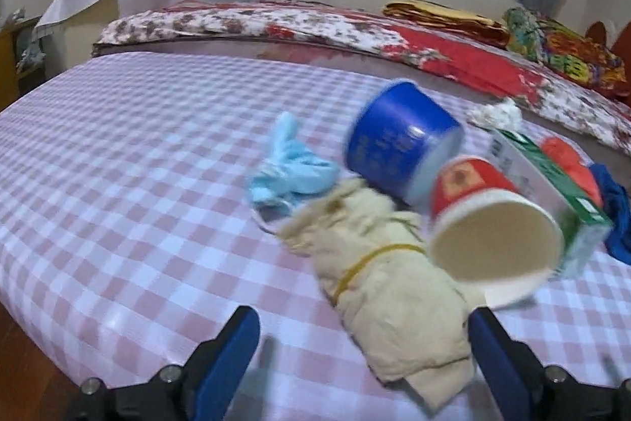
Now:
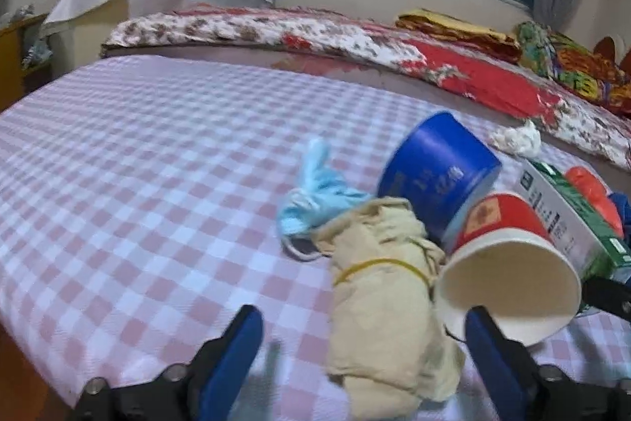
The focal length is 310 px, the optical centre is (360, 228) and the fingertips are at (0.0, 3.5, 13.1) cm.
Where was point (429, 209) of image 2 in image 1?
[391, 168]
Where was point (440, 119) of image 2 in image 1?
[402, 87]
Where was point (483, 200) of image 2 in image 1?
[455, 165]
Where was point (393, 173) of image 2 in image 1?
[358, 136]
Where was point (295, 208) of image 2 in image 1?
[263, 177]
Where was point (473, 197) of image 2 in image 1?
[436, 156]
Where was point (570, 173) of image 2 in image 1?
[544, 143]
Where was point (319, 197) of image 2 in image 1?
[287, 167]
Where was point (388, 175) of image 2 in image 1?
[353, 140]
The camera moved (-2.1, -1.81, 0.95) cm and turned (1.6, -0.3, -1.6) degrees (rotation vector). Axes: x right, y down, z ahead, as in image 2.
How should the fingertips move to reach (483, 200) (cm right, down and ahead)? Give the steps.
In image 1: (455, 165)
Lens distortion: too large to triangulate
Depth by eye ≈ 17.5 cm
Right of the camera ≈ 7.4 cm
Down from the camera ≈ -1.6 cm
Offset = (right, down, depth) − fingertips = (7.4, -1.6, 17.5) − (0.0, 3.5, 13.1) = (7.4, -5.1, 4.4) cm
Between the fingers? no
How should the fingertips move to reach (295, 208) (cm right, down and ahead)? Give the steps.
In image 1: (263, 177)
Lens distortion: too large to triangulate
Depth by eye ≈ 16.8 cm
Right of the camera = (x − centre x) × depth / focal length = (295 − 360) × 16.8 / 310 = -3.5 cm
Down from the camera = (y − centre y) × depth / focal length = (208 − 228) × 16.8 / 310 = -1.1 cm
Offset = (right, down, depth) − fingertips = (-3.5, -1.1, 16.8) − (0.0, 3.5, 13.1) = (-3.5, -4.6, 3.7) cm
Between the fingers? no
